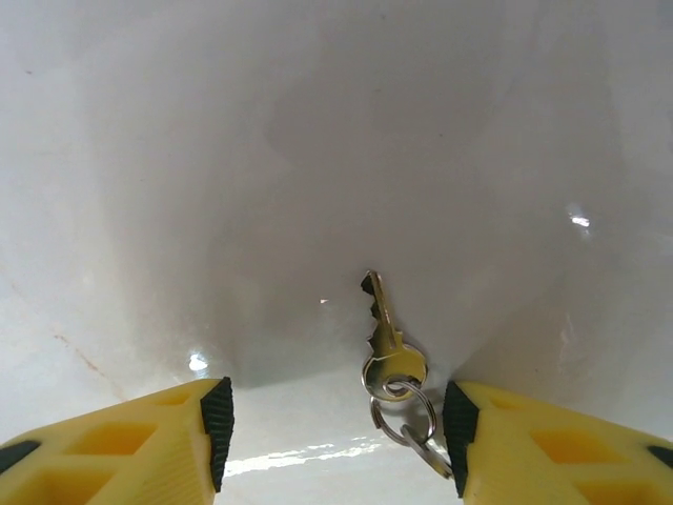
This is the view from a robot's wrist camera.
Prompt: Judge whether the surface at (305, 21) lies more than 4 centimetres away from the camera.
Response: yes

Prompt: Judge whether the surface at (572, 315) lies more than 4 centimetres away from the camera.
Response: yes

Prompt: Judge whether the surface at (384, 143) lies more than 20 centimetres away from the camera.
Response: no

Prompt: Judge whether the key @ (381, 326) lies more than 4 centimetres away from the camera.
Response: yes

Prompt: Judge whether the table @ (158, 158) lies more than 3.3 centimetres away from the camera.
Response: yes

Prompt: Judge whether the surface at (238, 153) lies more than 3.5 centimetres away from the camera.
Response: yes

